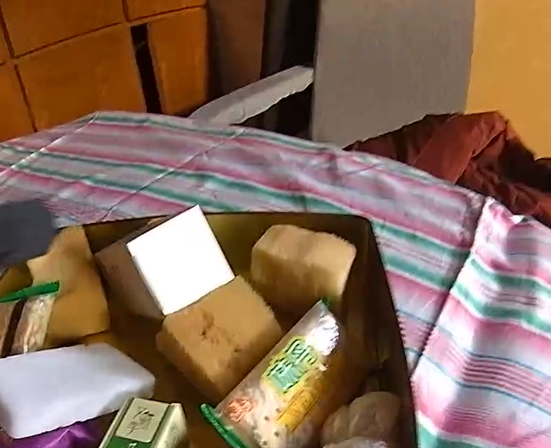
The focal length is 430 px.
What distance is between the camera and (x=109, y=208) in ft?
1.510

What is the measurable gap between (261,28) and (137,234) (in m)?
1.251

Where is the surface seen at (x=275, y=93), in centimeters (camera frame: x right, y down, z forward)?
(0.8, -29.1, 92.8)

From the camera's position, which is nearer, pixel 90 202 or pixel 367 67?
pixel 90 202

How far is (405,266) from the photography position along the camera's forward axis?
34.6cm

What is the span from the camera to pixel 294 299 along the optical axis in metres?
0.278

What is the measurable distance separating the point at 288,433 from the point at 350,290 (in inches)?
4.55

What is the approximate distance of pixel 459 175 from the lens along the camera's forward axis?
1.838ft

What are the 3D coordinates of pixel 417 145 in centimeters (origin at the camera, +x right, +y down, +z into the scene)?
(20.1, -11.9, 58.8)

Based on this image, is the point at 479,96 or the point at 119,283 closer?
the point at 119,283

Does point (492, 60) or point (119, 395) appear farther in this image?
point (492, 60)

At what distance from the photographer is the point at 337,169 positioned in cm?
49.5

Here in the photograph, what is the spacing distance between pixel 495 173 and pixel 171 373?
0.519 meters

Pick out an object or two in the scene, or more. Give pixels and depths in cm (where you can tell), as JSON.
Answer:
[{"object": "green-edged cracker packet", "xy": [285, 393], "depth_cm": 20.7}, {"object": "gold tray", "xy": [384, 302], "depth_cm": 24.9}, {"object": "white block", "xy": [65, 385], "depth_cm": 19.5}, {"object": "chair", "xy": [530, 48]}]

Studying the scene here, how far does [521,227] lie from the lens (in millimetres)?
418

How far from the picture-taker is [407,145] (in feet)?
1.959

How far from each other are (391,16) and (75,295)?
93.6 centimetres

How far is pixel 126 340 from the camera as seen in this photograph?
28.6 centimetres
